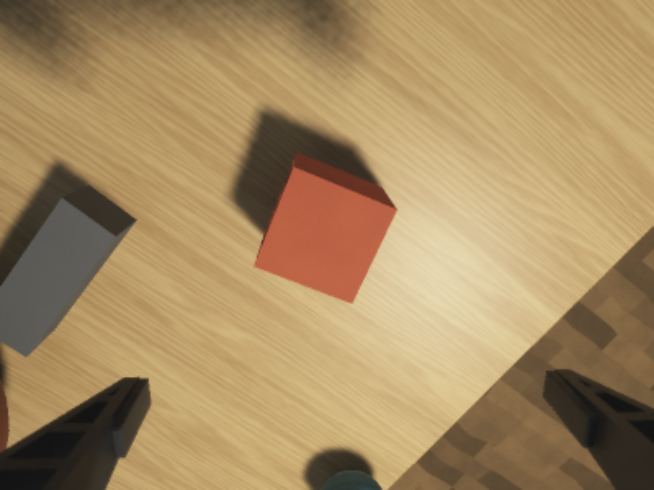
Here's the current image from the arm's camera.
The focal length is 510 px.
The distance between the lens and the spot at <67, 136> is 10 inches.
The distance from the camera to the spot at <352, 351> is 11 inches.
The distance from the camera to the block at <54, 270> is 9 inches.
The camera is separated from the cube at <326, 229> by 9 inches.
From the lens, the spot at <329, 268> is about 9 inches away.
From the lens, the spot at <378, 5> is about 9 inches away.
